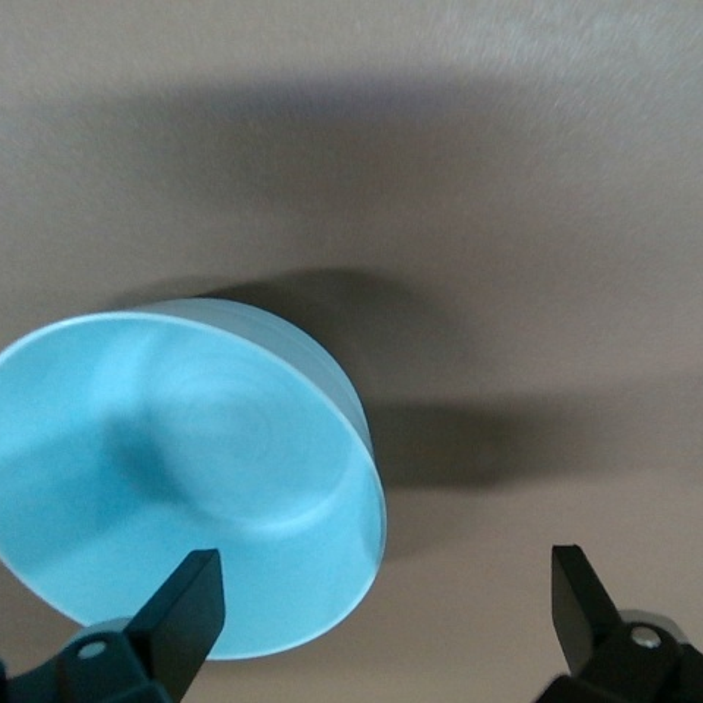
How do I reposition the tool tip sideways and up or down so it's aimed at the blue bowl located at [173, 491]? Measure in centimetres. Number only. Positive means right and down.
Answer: [-8.3, -0.3]
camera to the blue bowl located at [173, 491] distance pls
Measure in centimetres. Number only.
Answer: 21.2
